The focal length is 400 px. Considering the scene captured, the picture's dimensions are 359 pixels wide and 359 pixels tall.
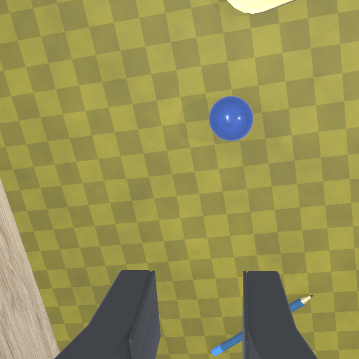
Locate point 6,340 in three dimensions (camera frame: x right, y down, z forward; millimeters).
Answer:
(-687, 649, 1714)

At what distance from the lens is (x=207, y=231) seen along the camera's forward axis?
1.470 feet

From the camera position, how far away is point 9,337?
1.705m

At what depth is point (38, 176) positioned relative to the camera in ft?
1.579

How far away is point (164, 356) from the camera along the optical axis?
0.521 m

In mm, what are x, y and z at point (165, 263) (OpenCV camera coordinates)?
(-16, 99, 475)

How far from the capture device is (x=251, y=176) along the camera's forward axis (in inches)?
16.29

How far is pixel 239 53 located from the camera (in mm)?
378

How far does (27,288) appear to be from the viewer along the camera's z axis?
1598 millimetres

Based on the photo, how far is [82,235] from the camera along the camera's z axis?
0.492 meters

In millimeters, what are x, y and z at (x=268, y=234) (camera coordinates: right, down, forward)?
(98, 61, 430)

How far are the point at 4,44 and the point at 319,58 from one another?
1.052 ft

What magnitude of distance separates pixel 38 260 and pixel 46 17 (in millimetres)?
284

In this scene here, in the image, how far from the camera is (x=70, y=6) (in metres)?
0.408
